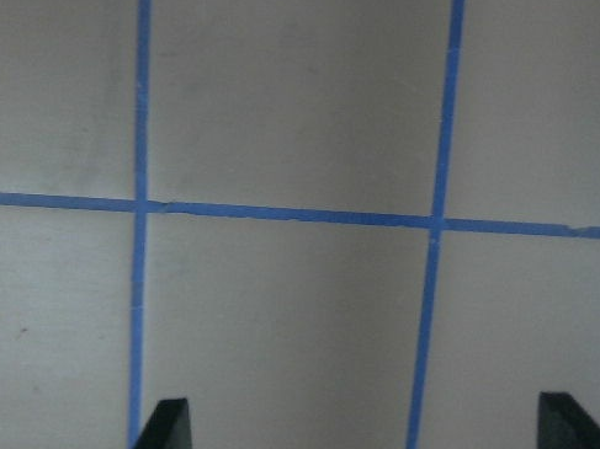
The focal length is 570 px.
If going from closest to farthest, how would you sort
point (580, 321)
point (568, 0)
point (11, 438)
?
point (568, 0) → point (580, 321) → point (11, 438)

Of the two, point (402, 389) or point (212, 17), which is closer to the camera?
point (212, 17)

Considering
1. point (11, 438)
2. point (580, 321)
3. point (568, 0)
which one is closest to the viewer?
point (568, 0)

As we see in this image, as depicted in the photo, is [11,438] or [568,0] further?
[11,438]

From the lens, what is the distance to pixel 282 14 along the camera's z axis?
0.431 m

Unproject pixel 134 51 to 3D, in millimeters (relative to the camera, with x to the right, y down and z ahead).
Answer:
(-127, -133, 439)

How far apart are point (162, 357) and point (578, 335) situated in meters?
0.348

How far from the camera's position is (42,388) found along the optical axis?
496 millimetres

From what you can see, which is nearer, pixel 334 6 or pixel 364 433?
pixel 334 6

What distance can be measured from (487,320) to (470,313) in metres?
0.016

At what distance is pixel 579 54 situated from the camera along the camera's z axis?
1.415 feet

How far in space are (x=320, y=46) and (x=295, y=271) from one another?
0.590ft

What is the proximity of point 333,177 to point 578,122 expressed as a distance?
19.8cm

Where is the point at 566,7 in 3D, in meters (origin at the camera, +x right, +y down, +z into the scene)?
(0.203, -0.166, 0.425)

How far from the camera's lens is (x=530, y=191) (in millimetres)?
453

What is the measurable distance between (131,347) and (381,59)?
0.311 m

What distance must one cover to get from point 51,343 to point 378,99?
1.104 ft

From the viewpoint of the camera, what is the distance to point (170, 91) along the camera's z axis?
44.5 centimetres

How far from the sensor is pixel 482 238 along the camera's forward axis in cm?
46.1

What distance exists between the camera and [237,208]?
1.512ft

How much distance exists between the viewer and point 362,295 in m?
0.473

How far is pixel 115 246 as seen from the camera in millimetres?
470

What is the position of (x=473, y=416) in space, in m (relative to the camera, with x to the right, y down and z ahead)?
(0.148, 0.164, 0.491)
